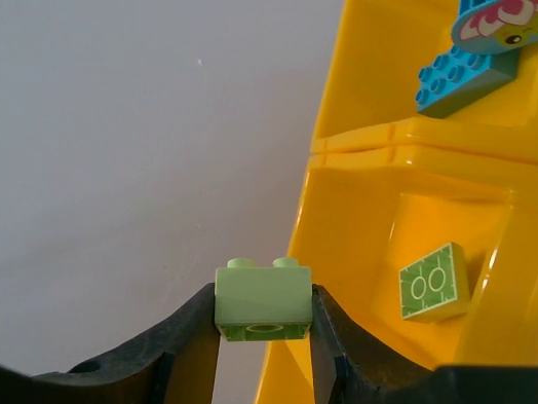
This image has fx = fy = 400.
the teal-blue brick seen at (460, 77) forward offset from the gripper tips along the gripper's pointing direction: 140 millimeters
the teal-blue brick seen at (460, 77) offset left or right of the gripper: right by 108 millimeters
